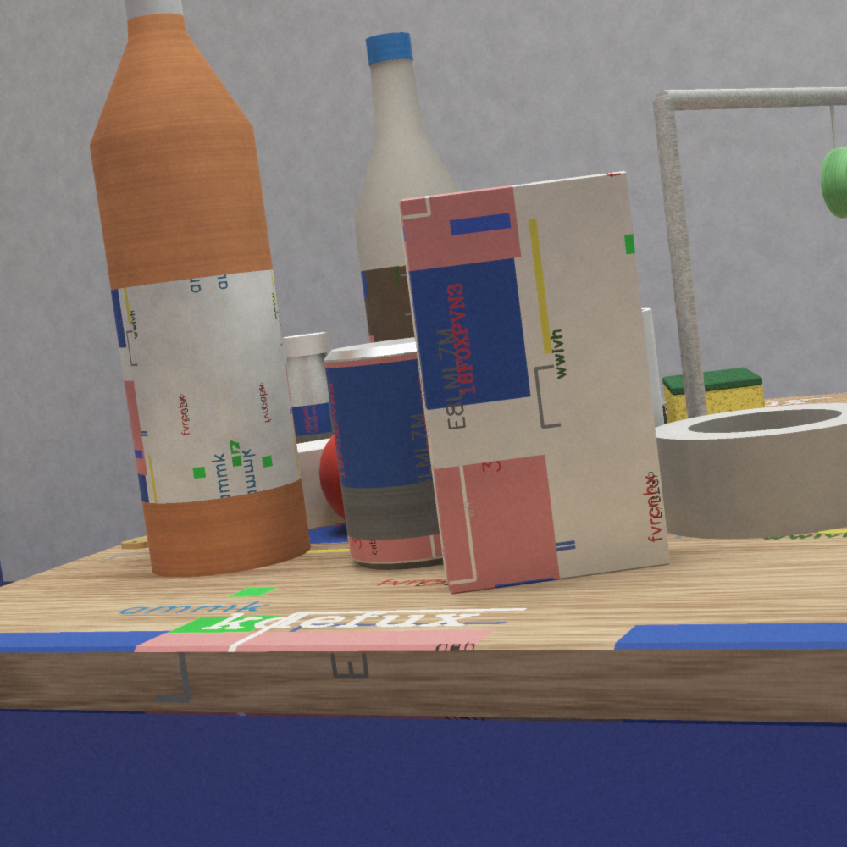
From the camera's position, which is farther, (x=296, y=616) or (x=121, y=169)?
(x=121, y=169)

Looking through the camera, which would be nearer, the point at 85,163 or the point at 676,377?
the point at 676,377

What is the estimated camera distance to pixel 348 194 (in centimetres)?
486.8

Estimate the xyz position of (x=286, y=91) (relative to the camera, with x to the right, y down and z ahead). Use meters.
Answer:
(-0.455, -1.102, 4.946)

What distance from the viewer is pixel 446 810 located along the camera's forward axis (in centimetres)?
286.8

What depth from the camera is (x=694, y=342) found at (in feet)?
2.914

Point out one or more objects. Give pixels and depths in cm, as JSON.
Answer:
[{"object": "bottle", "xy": [196, 309], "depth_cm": 76.8}]

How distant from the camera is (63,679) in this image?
655 millimetres

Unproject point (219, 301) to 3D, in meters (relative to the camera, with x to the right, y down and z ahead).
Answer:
(-0.106, -0.063, 0.772)

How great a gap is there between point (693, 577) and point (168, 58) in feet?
1.259

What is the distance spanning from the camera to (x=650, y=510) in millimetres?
661

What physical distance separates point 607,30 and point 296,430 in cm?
352.6

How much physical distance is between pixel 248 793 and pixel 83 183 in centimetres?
307.8

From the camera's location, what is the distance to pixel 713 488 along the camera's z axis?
0.705 metres

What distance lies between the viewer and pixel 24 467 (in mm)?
5964

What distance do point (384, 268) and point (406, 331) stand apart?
0.044 meters

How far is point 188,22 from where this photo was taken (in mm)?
5138
